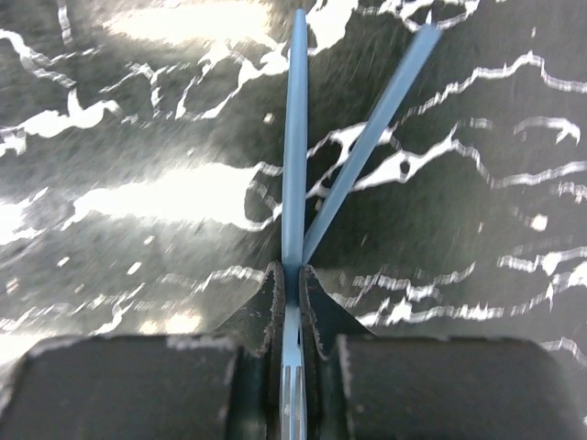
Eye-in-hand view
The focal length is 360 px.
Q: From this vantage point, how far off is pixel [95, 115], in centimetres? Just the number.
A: 13
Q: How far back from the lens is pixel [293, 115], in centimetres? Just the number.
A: 13
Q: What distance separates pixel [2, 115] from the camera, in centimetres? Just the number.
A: 13
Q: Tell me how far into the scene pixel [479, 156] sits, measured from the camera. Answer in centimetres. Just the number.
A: 14
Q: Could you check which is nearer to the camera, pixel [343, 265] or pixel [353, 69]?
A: pixel [353, 69]
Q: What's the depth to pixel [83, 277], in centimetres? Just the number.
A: 15
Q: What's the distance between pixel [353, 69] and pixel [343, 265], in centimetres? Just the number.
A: 8
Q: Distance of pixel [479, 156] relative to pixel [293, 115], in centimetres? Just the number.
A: 8
